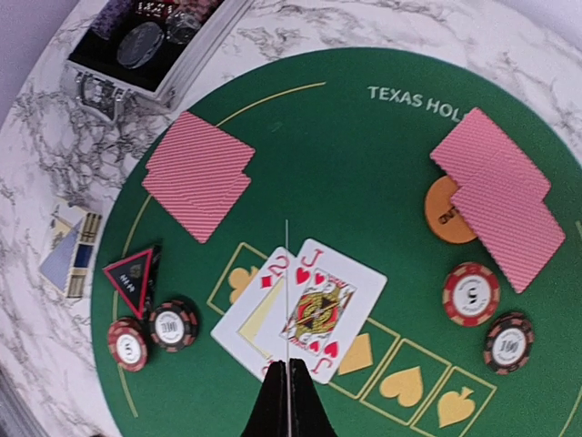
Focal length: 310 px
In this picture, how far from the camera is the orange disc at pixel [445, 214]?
20 cm
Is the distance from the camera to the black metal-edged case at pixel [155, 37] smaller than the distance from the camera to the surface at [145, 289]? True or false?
False
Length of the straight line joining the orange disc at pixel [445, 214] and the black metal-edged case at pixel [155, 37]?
33 cm
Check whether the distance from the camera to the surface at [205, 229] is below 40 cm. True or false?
True
